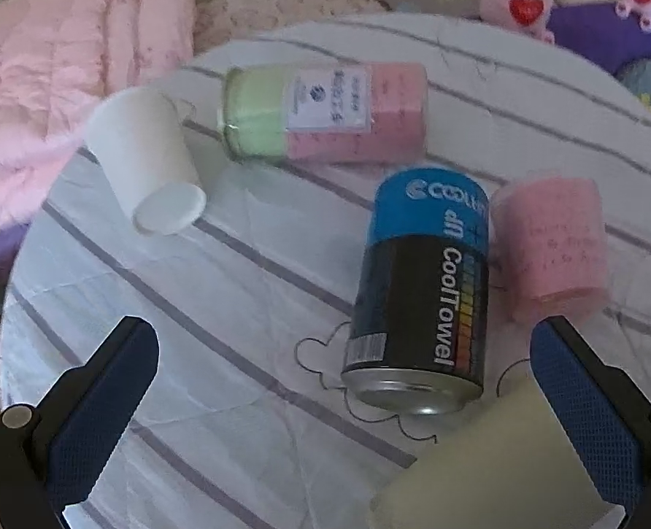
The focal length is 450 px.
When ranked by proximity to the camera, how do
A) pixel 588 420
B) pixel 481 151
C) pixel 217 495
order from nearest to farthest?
1. pixel 588 420
2. pixel 217 495
3. pixel 481 151

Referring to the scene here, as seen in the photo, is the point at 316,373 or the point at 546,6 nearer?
the point at 316,373

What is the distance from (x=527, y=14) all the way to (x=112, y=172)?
1.930ft

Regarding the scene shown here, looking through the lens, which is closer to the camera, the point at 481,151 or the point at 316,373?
the point at 316,373

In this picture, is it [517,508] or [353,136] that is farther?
[353,136]

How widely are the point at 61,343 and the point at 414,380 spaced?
0.222m

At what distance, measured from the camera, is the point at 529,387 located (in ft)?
0.542

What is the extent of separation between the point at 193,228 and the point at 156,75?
0.670 m

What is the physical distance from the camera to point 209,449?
21.9 centimetres

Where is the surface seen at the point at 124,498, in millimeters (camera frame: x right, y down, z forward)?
(-108, 132, 205)

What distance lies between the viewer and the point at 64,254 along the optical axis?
292 millimetres

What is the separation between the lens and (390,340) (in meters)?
0.180

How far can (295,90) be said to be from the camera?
0.262m

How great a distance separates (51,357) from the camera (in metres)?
0.251

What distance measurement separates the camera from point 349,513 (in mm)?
196

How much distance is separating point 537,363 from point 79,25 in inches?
44.00

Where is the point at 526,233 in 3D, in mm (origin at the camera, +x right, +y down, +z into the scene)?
(100, -13, 210)

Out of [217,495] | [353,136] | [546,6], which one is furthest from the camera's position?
[546,6]

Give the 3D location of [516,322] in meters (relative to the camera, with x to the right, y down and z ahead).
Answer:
(0.105, 0.035, 0.233)

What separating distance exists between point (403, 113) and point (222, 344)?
0.561 ft

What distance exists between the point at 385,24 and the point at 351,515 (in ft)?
1.336

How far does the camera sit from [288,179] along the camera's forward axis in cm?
30.4

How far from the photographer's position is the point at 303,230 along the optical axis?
282mm
